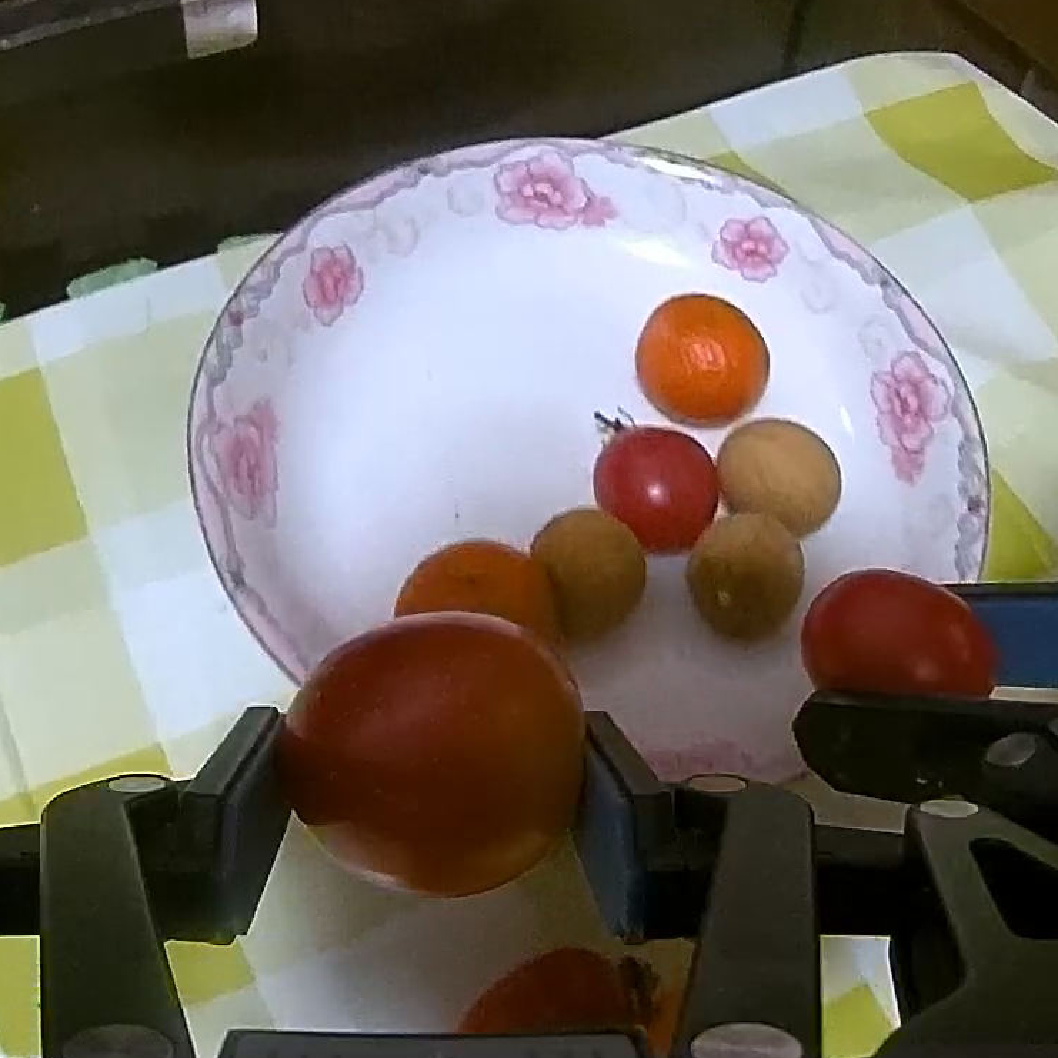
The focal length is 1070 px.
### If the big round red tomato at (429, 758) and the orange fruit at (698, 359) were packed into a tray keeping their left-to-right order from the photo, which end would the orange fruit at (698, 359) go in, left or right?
Right

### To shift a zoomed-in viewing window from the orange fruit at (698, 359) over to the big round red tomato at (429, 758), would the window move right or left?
Left

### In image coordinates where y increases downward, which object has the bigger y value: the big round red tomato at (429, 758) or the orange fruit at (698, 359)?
The big round red tomato

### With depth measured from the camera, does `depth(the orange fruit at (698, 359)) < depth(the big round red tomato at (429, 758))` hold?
No

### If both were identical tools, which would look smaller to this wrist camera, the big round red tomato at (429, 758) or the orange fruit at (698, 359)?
The orange fruit

